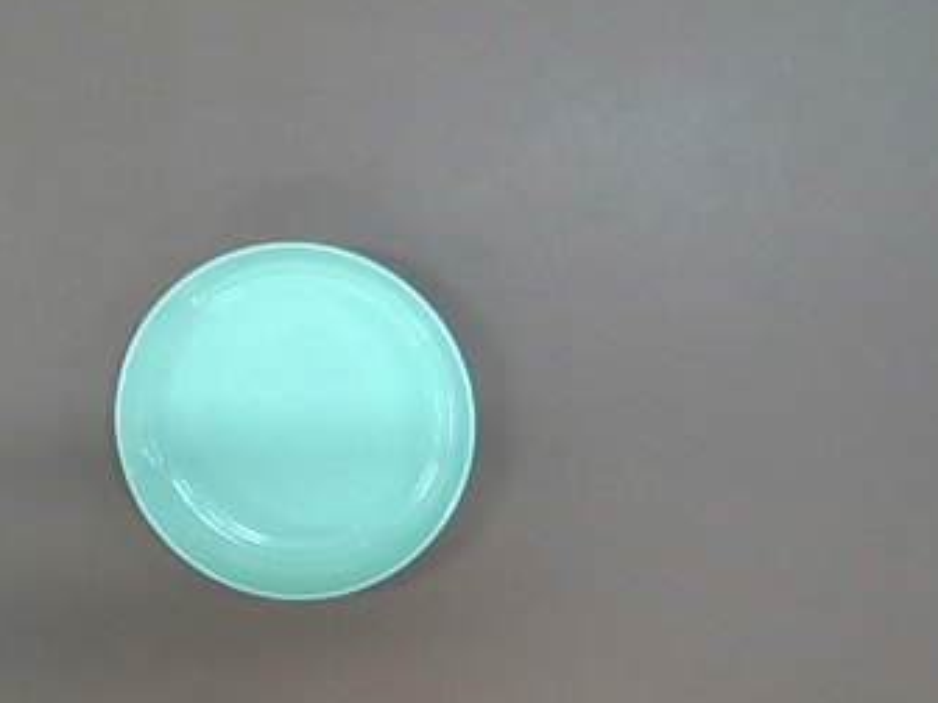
Question: Find the true width of the green plate seen at (291, 394).
a. 732 millimetres
b. 380 millimetres
c. 198 millimetres
d. 103 millimetres
Answer: c.

Question: Quick one: depth of the green plate seen at (291, 394)?
a. 614 millimetres
b. 1120 millimetres
Answer: a.

